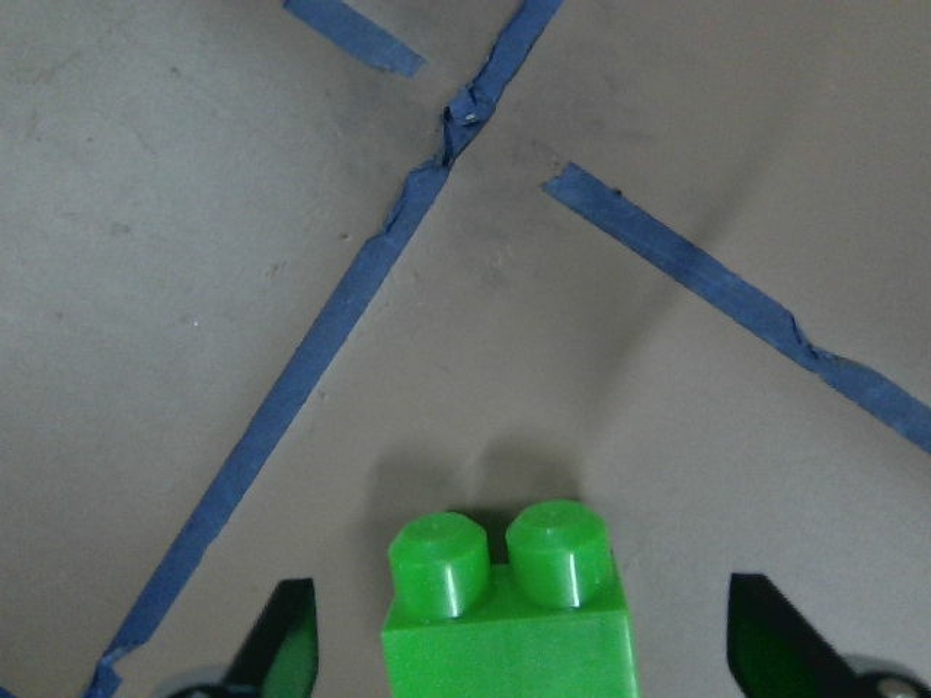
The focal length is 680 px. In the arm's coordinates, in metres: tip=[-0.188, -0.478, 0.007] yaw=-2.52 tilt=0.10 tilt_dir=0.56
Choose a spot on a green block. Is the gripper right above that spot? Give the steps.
Green block: at (534, 626)
Where the gripper would land: (518, 586)
Offset right in the picture ≈ 0.004 m
Offset up in the picture ≈ -0.007 m
Picture right, in the arm's axes = (cos(yaw), sin(yaw)) = (cos(-2.52), sin(-2.52)) = (-0.813, -0.582)
Picture up, in the arm's axes = (-sin(yaw), cos(yaw)) = (0.582, -0.813)
Move = offset right × picture right + offset up × picture up = 0.004 × (-0.813, -0.582) + (-0.007) × (0.582, -0.813) = (-0.007, 0.003) m
New position = tip + move = (-0.188, -0.478) + (-0.007, 0.003) = (-0.195, -0.475) m
Distance to move = √((-0.007)² + 0.003²) = 0.008 m
Lined up (within 0.02 m)? 0.008 < 0.02, so yes
